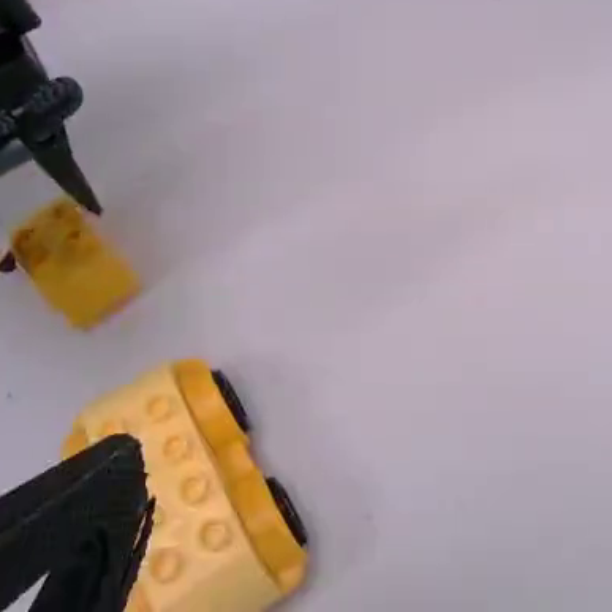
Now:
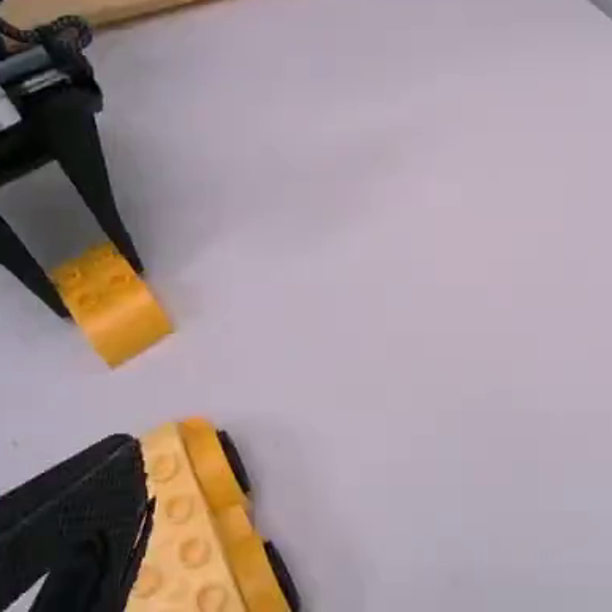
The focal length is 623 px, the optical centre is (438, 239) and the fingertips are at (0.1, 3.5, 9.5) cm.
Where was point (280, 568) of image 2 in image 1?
[284, 502]
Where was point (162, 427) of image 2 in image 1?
[153, 371]
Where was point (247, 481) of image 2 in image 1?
[246, 419]
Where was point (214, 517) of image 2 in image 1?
[213, 455]
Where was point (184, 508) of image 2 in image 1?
[181, 447]
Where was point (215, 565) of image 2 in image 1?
[217, 501]
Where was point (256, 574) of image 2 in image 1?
[260, 509]
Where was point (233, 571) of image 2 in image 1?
[235, 507]
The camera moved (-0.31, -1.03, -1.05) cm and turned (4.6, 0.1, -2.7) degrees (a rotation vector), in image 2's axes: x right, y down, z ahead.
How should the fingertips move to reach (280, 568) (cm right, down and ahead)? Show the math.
Same point in image 1: (284, 502)
Lens distortion: small
Corrected for the turn = (284, 502) rotated by (-4.6, -0.1, 2.7) degrees = (263, 555)
Shift in x = 263 - 280 = -17 px
Pixels from centre = 263 - 438 = -175 px
Depth = (focal length * move right - pixels from centre * move ahead) / shift = (623 * (-0.31) - (-175) * (-1.05)) / (-17) = (-193.13 - 183.75) / (-17) = -376.88 / (-17) = 22.2 cm
Right of the camera ~ -5.7 cm
Down from the camera ~ 11.9 cm
Offset = (right, down, depth) - fingertips = (-5.7, 11.9, 22.2) - (0.1, 3.5, 9.5) = (-5.8, 8.4, 12.7) cm
Between the fingers? no
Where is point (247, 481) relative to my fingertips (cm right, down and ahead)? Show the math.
Same point in image 1: (246, 419)
Lens distortion: small
Corrected for the turn = (246, 419) rotated by (-4.6, -0.1, 2.7) degrees = (230, 465)
Shift in x = 230 - 247 = -17 px
Pixels from centre = 230 - 438 = -208 px
Depth = (focal length * move right - pixels from centre * move ahead) / shift = (623 * (-0.31) - (-208) * (-1.05)) / (-17) = (-193.13 - 218.4) / (-17) = -411.53 / (-17) = 24.2 cm
Right of the camera = (x - centre x) * depth / focal length = (247 - 438) * 24.2 / 623 = -7.4 cm
Down from the camera = (y - centre y) * depth / focal length = (481 - 239) * 24.2 / 623 = 9.4 cm
Offset = (right, down, depth) - fingertips = (-7.4, 9.4, 24.2) - (0.1, 3.5, 9.5) = (-7.5, 5.9, 14.7) cm
Between the fingers? no
